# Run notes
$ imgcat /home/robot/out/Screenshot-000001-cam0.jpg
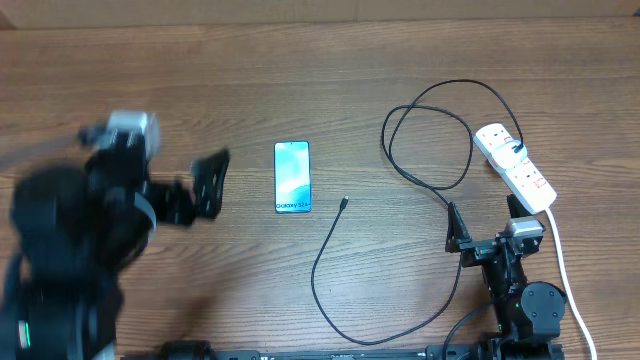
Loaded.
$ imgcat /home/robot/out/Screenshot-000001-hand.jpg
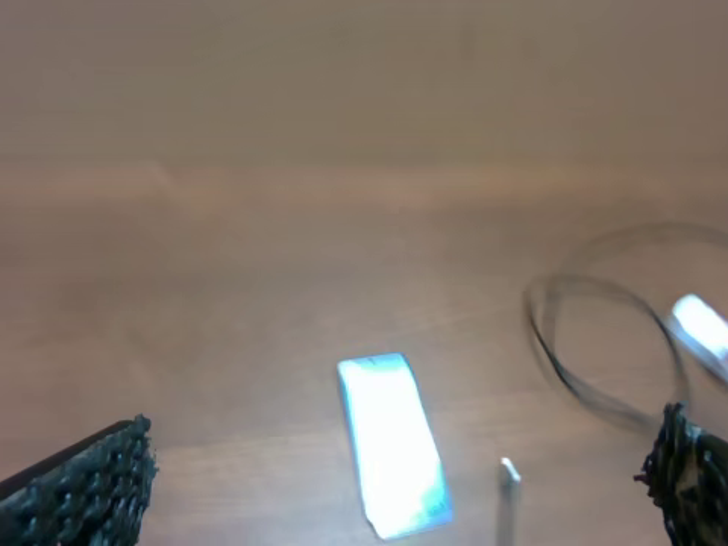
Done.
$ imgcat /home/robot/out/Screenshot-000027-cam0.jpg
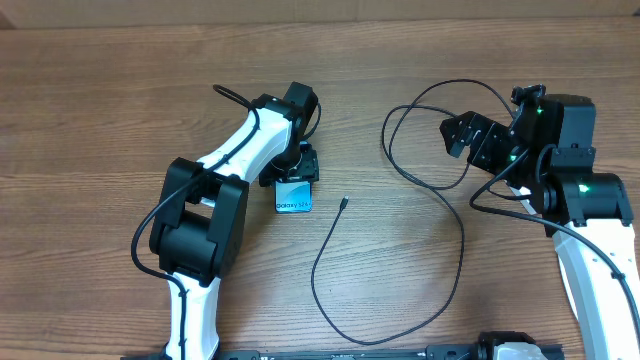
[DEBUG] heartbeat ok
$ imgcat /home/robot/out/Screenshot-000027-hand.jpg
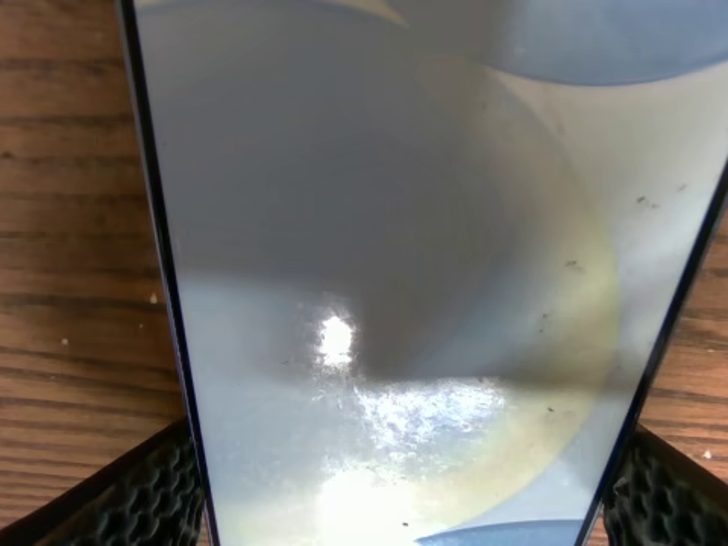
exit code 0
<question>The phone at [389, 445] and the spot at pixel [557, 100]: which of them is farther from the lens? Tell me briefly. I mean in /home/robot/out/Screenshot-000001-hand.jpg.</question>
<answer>Probably the spot at pixel [557, 100].</answer>
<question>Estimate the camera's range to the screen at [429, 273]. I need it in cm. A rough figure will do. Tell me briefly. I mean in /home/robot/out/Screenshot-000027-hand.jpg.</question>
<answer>Around 7 centimeters.</answer>
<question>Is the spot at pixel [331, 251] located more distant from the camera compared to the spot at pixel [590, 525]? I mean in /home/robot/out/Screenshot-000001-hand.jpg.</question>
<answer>yes</answer>
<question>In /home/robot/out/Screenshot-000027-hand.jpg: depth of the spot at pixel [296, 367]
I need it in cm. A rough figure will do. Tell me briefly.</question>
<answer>Approximately 8 centimeters.</answer>
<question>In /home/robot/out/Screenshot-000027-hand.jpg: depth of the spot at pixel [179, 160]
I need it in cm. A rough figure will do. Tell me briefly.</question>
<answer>6 centimeters.</answer>
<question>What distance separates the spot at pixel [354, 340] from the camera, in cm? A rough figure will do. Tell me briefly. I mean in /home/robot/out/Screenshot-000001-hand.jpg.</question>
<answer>Roughly 54 centimeters.</answer>
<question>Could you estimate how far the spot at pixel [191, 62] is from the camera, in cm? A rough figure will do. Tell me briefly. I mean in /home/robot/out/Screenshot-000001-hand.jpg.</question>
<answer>Roughly 55 centimeters from the viewpoint.</answer>
